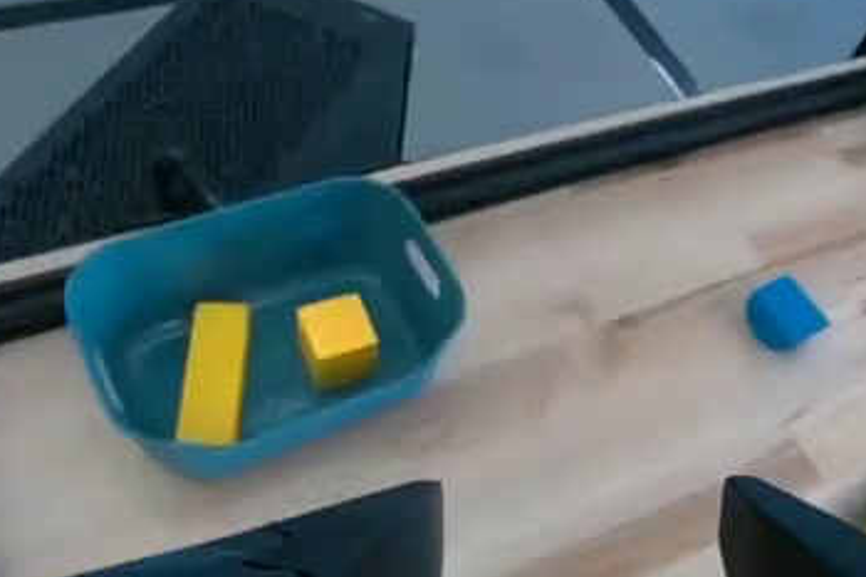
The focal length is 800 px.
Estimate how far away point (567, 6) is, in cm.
202.0
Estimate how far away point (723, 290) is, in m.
0.48
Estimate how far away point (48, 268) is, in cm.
39.7
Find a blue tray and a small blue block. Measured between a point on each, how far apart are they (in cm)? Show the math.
Blue tray: pixel (327, 241), depth ≈ 40.7 cm
Small blue block: pixel (788, 320), depth ≈ 44.8 cm
Offset across the image ≈ 25.1 cm
Depth offset = 44.8 − 40.7 = 4.1 cm
Straight-line distance = √(offset across the image² + depth offset²) = √(25.1² + 4.1²) = 25.4 cm
